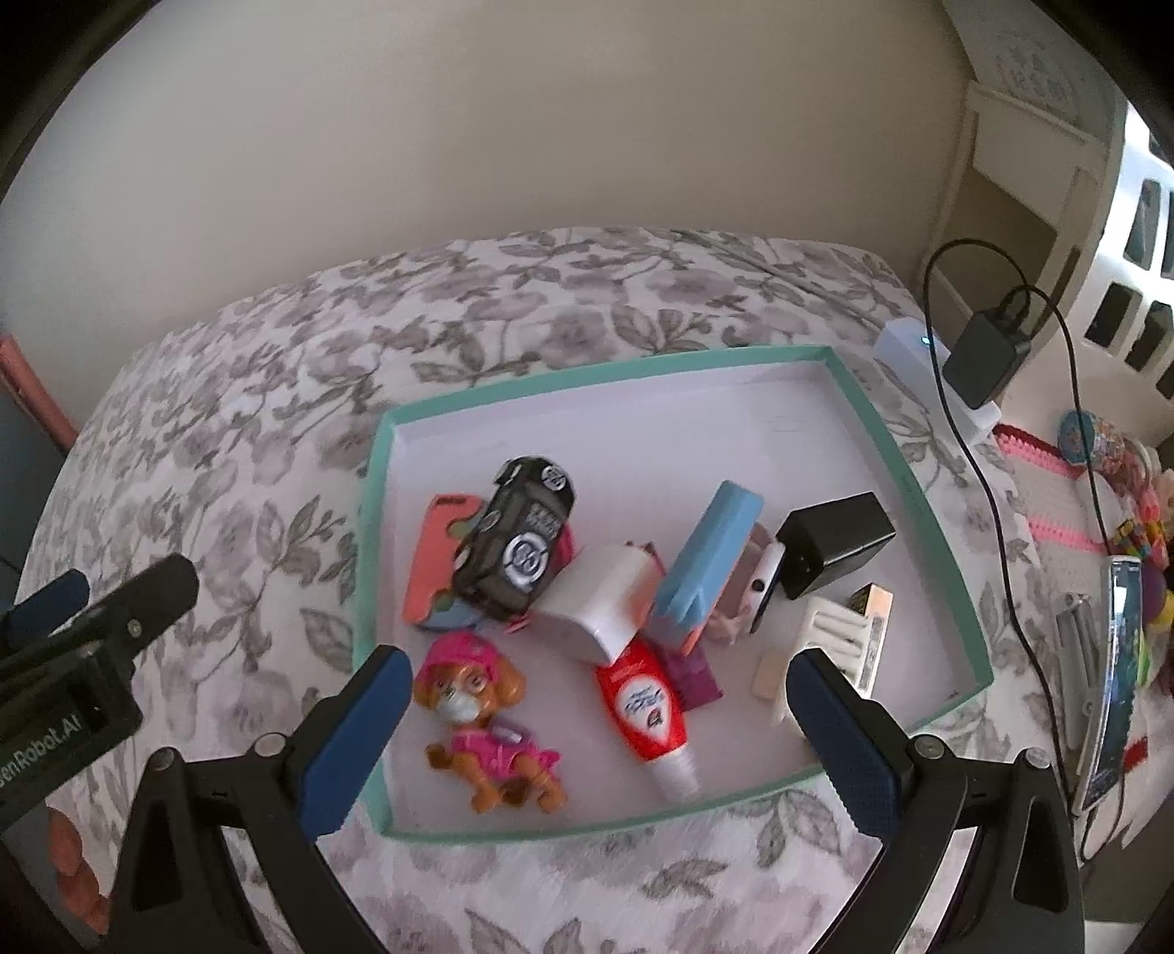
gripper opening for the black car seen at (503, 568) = 3.3 cm
